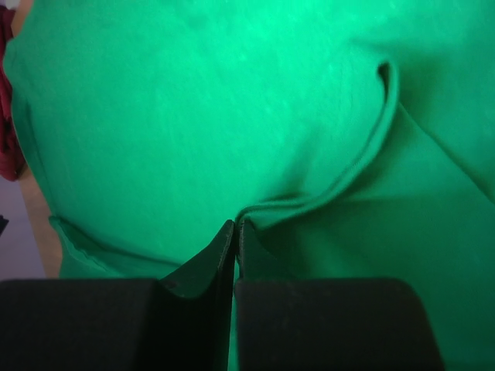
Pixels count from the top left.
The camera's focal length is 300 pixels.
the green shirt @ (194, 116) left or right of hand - left
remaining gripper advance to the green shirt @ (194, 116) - 0.083 metres
